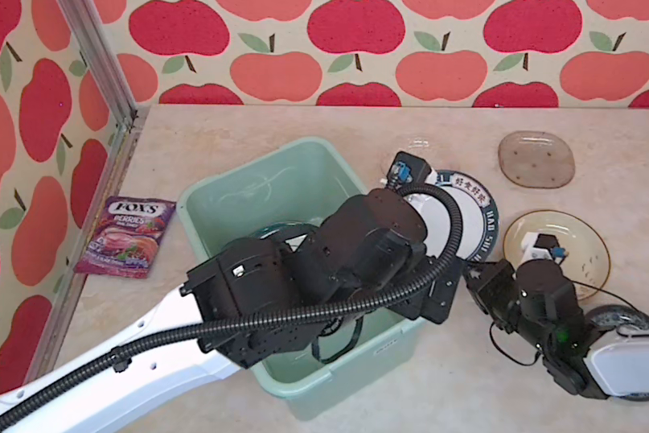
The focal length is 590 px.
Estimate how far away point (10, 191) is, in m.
0.90
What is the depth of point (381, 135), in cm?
119.8
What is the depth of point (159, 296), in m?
0.97
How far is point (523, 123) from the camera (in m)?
1.21
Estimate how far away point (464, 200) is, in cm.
94.9
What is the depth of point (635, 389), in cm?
62.5
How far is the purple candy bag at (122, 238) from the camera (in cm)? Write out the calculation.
Edge pixels: (119, 277), (126, 198)
Physical span ≈ 14.4 cm
Span in pixels = √((126 − 119)² + (277 − 198)²) = 79 px
Distance = focal length × physical span / span in pixels = 590 × 14.4 / 79 = 107.5 cm
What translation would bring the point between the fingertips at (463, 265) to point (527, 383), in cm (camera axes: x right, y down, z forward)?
9.0, 16.8, -4.1
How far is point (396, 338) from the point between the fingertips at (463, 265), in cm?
22.7
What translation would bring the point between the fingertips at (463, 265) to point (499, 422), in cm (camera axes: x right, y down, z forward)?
3.9, 21.1, -7.5
